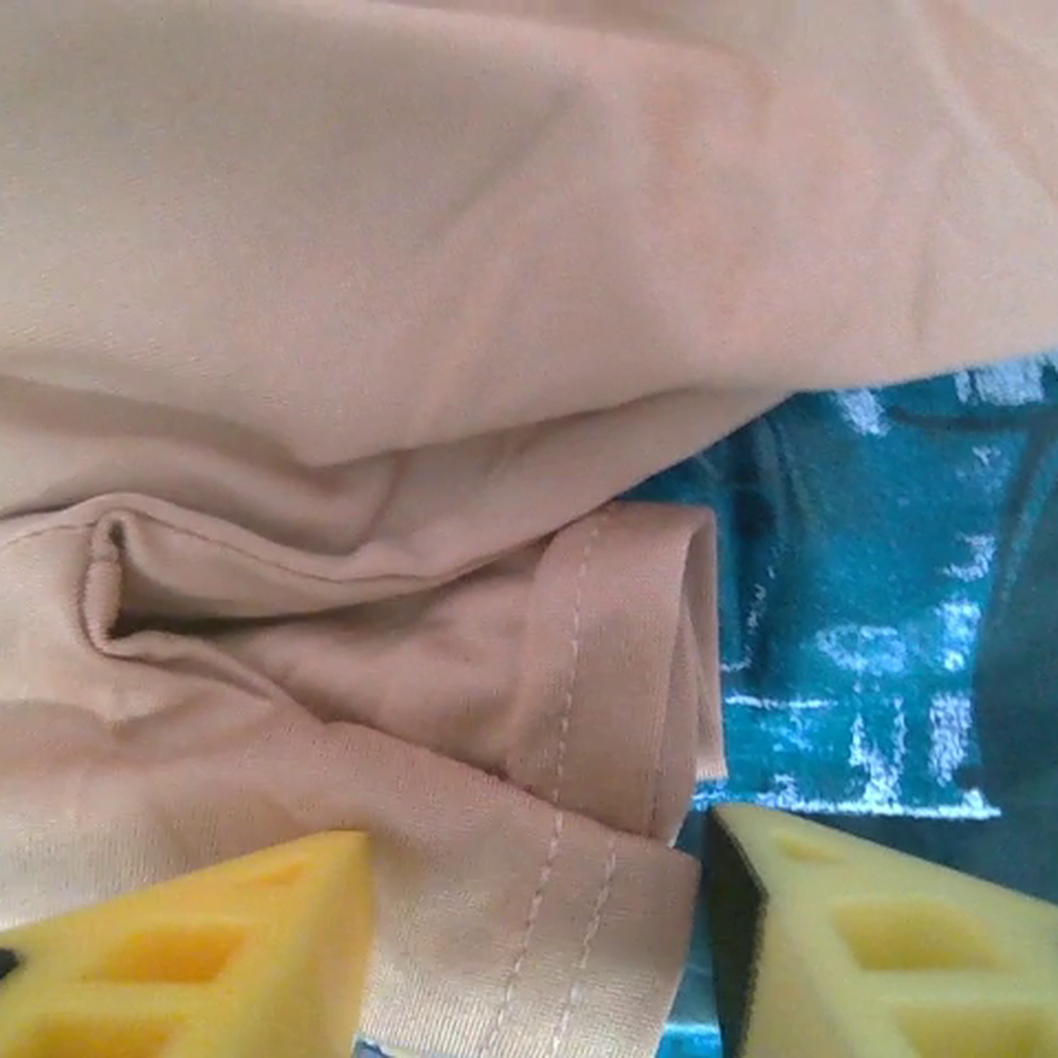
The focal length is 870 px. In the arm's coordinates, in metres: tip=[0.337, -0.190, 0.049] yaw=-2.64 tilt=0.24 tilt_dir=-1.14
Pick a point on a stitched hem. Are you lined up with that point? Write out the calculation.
Stitched hem: pixel (591, 662)
Where the gripper would land: (535, 852)
Error right in the picture ~ 0.007 m
Error up in the picture ~ 0.020 m
Picture right, in the arm's axes = (cos(yaw), sin(yaw)) = (cos(-2.64), sin(-2.64)) = (-0.877, -0.481)
Picture up, in the arm's axes = (-sin(yaw), cos(yaw)) = (0.481, -0.877)
Move = error right * picture right + error up * picture up = 0.007 * (-0.877, -0.481) + 0.020 * (0.481, -0.877) = (0.003, -0.021) m
New position = tip + move = (0.337, -0.190) + (0.003, -0.021) = (0.340, -0.211) m
Distance to move = sqrt(0.003**2 + (-0.021)**2) = 0.021 m
Lined up (within 0.02 m)? 0.021 >= 0.02, so no
